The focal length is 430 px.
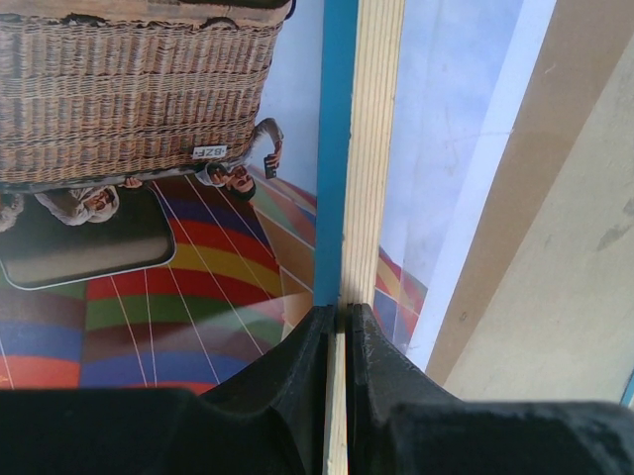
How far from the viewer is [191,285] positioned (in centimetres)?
14.3

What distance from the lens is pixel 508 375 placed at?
0.839 ft

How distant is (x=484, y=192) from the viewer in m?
0.180

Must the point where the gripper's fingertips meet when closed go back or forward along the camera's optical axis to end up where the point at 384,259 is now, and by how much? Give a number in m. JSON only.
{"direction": "forward", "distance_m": 0.024}

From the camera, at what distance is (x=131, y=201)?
12.6cm

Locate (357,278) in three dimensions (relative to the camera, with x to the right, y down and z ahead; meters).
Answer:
(0.014, 0.014, 0.142)

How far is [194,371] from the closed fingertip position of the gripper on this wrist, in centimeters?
5.6

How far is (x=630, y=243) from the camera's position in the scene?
262 millimetres

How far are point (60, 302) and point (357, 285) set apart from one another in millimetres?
87

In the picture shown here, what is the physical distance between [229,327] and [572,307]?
0.732 ft

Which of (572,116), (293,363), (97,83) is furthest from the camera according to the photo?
(572,116)

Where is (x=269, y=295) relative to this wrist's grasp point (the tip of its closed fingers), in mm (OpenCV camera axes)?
(-25, -6, 8)

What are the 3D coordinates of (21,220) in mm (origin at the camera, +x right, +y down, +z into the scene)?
(-75, -4, 117)

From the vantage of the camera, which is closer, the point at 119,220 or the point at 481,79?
the point at 119,220

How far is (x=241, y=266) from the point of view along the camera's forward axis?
147 millimetres

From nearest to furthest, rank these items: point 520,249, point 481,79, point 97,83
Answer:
point 97,83
point 481,79
point 520,249

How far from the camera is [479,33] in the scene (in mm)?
150

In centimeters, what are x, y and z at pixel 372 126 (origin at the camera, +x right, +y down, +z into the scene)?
(1.7, -3.4, 12.9)

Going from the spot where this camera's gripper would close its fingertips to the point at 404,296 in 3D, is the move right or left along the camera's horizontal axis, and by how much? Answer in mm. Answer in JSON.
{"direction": "right", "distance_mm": 30}

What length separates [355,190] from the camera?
0.133m

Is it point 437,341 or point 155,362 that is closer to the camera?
point 155,362

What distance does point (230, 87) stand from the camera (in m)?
0.125

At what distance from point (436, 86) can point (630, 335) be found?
30.1 cm

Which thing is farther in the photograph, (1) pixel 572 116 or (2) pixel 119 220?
(1) pixel 572 116

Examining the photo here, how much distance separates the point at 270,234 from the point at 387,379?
0.257 ft

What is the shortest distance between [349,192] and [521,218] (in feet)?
0.364

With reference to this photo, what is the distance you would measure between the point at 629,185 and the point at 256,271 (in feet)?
0.752
